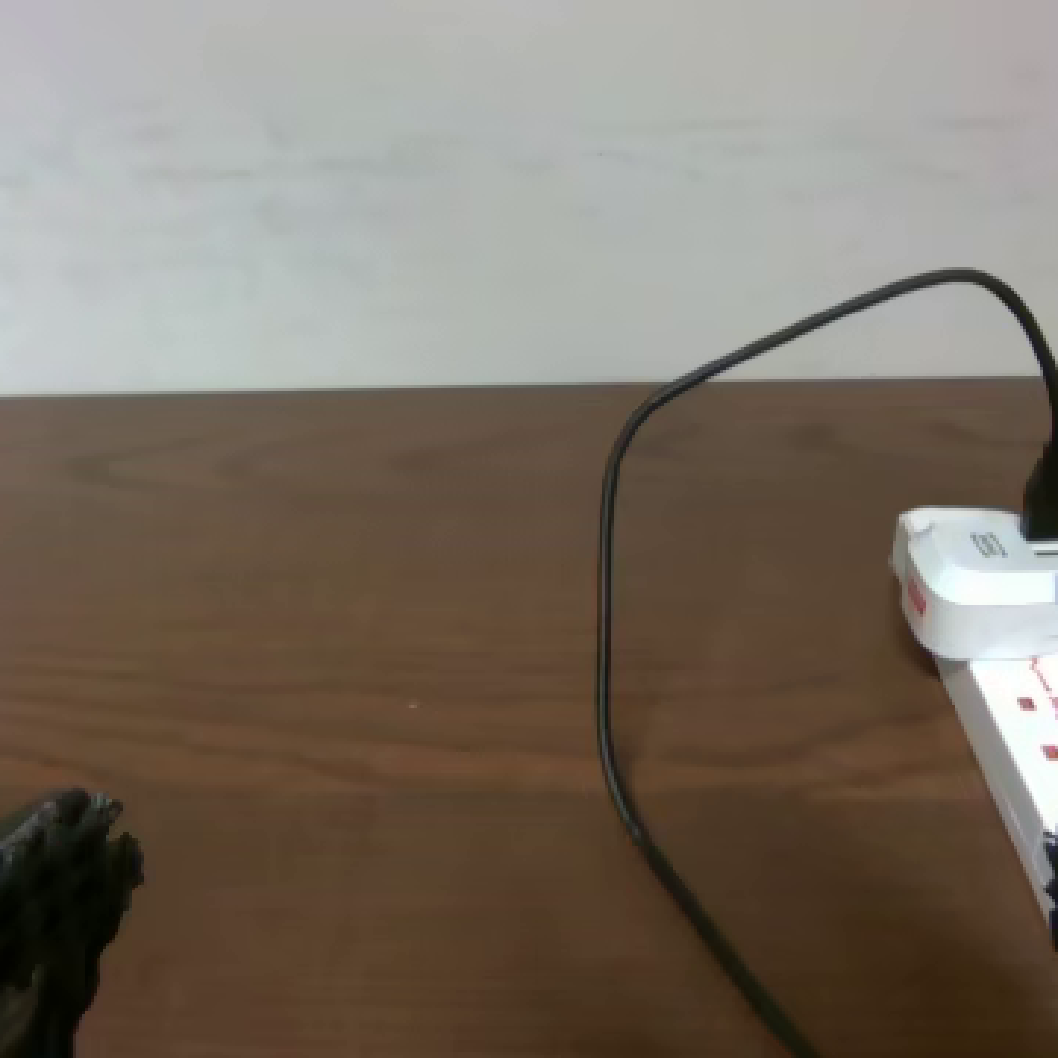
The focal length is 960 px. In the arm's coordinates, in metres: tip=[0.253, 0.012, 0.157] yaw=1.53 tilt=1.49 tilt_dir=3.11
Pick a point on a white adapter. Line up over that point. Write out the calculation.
White adapter: at (997, 565)
Going straight down, the gripper lands: below the image
Gap right in the image ~ 0.137 m
Gap up in the image ~ 0.212 m
Image right, in the arm's axes = (cos(yaw), sin(yaw)) = (cos(1.53), sin(1.53)) = (0.041, 0.999)
Image up, in the arm's axes = (-sin(yaw), cos(yaw)) = (-0.999, 0.041)
Move = gap right * image right + gap up * image up = 0.137 * (0.041, 0.999) + 0.212 * (-0.999, 0.041) = (-0.206, 0.146) m
Goal = tip + move = (0.253, 0.012) + (-0.206, 0.146) = (0.047, 0.158) m
Distance to move = sqrt((-0.206)**2 + 0.146**2) = 0.252 m
Lined up to begin with (within 0.02 m)? 0.252 >= 0.02, so no
